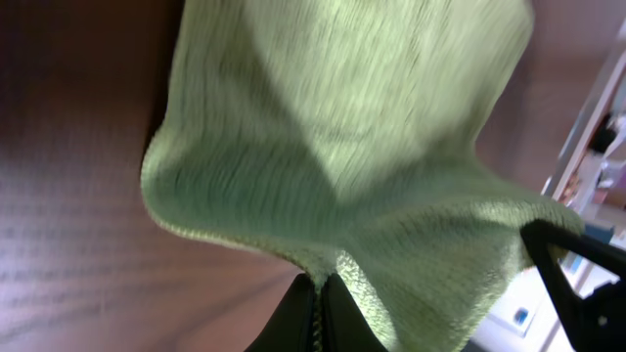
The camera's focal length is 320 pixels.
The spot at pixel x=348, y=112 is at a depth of 176mm.
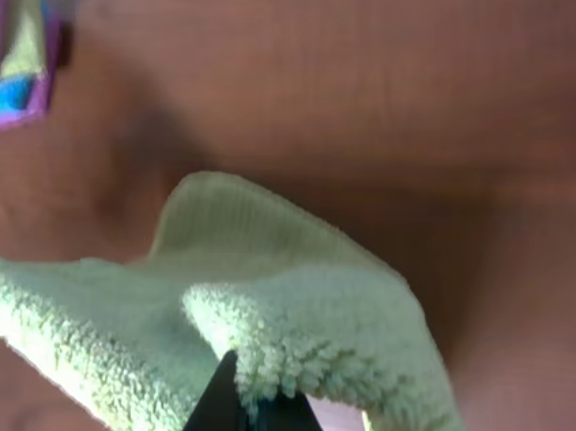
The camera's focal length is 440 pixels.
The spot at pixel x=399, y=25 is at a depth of 350mm.
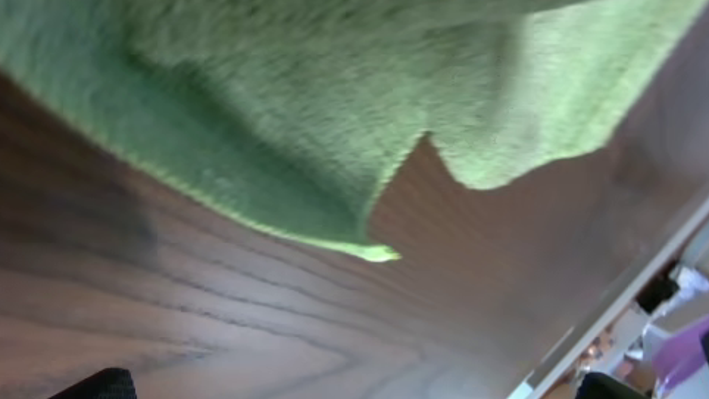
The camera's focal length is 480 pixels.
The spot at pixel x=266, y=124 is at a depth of 116mm.
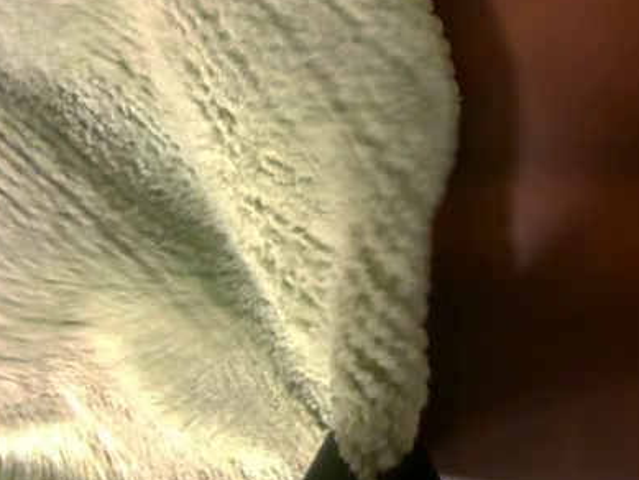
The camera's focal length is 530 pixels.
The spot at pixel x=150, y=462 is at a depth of 113mm.
